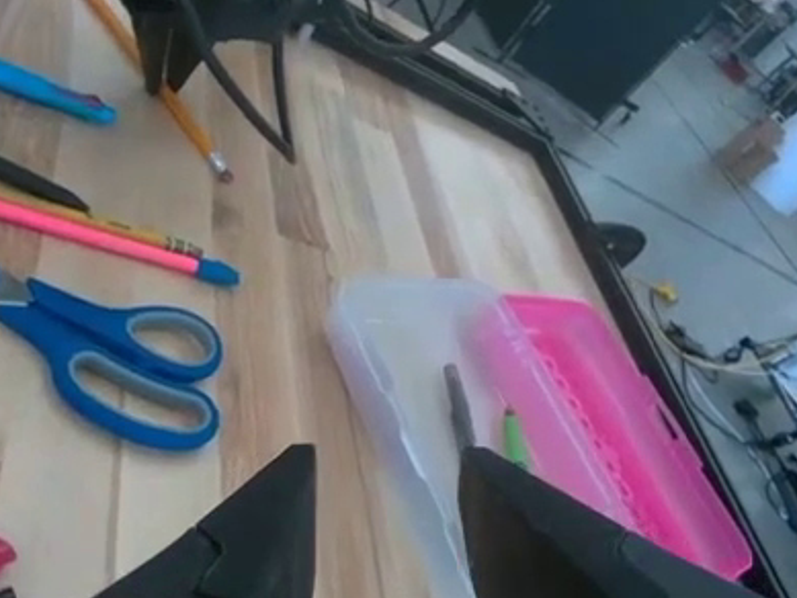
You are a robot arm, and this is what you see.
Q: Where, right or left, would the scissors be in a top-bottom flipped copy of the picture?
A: Left
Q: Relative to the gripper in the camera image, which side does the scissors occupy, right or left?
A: Left
